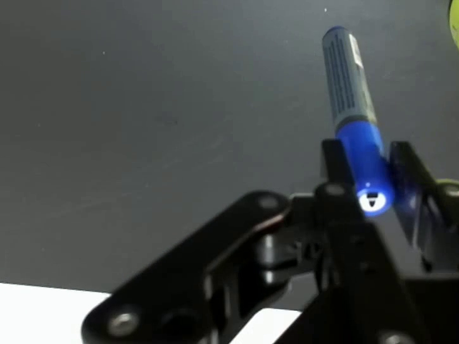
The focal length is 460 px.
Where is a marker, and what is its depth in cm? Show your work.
Location: (355, 128)
Edge pixels: (334, 126), (375, 116)
Apparent size = √((375 - 334)² + (126 - 116)²) = 42 px
True size ≈ 1.7 cm
Distance = focal length · true size / apparent size = 460 · 1.7 / 42 = 18.6 cm
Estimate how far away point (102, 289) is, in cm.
58.1
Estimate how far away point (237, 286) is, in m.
0.111
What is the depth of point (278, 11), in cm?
34.3
